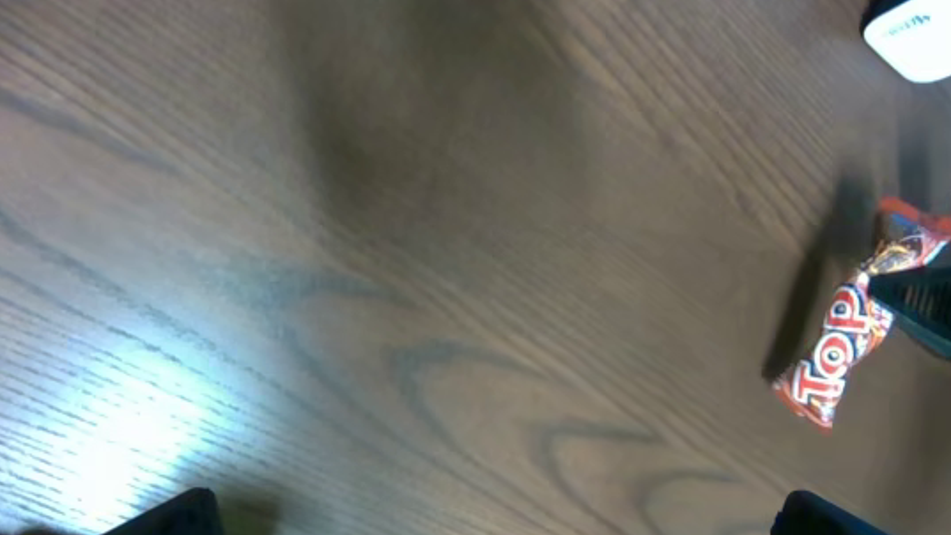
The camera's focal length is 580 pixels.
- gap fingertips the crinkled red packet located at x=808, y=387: 398mm
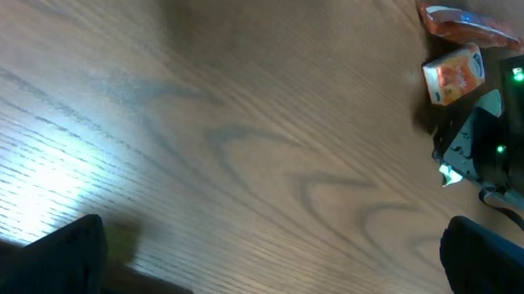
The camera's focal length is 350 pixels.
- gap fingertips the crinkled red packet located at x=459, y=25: 410mm
